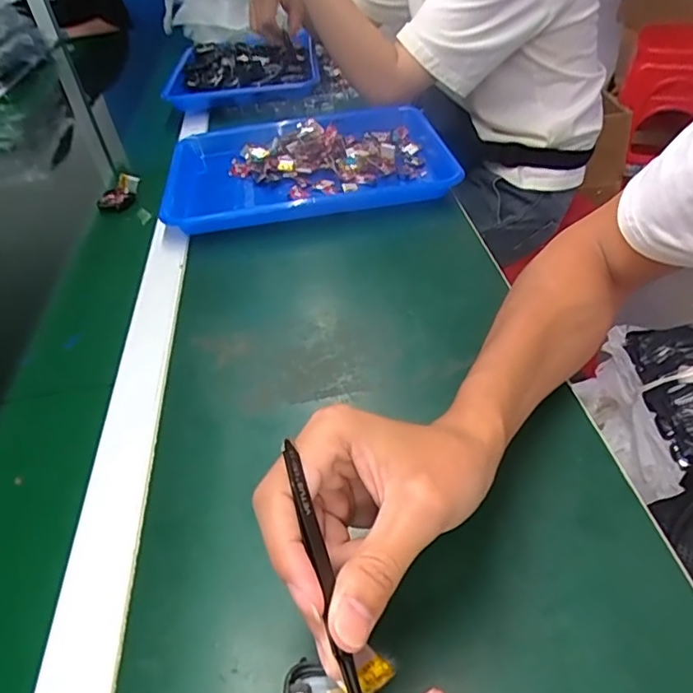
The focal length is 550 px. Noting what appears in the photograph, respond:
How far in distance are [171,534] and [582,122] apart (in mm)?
877

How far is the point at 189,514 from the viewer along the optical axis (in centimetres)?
34.3

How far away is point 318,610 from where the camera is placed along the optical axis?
0.687 ft

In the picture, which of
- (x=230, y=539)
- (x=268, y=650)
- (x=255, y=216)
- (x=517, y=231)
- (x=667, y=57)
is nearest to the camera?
(x=268, y=650)

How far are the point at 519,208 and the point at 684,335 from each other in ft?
1.08

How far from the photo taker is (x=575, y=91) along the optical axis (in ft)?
2.82

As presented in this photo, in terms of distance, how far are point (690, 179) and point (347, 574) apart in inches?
11.31

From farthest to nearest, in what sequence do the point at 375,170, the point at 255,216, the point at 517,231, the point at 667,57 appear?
1. the point at 667,57
2. the point at 517,231
3. the point at 375,170
4. the point at 255,216

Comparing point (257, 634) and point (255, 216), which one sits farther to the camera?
point (255, 216)

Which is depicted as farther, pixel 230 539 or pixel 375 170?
pixel 375 170

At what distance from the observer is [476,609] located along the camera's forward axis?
28.5 cm

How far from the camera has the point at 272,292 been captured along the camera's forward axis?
537 millimetres

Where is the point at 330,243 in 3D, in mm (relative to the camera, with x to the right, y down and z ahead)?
(-17, -110, 587)

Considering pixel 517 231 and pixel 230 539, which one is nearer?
pixel 230 539

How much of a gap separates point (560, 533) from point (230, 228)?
44.5cm

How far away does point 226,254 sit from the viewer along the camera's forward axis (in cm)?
59.3

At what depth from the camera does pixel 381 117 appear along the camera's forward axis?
2.409 ft

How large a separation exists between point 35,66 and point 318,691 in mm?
1469

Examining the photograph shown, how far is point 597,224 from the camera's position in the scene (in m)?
0.41

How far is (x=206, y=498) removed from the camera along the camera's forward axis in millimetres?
352

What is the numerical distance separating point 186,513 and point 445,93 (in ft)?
2.41

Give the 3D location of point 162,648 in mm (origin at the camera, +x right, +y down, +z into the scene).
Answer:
(-95, 156, 285)

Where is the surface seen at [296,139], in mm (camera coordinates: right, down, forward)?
(-62, -257, 686)
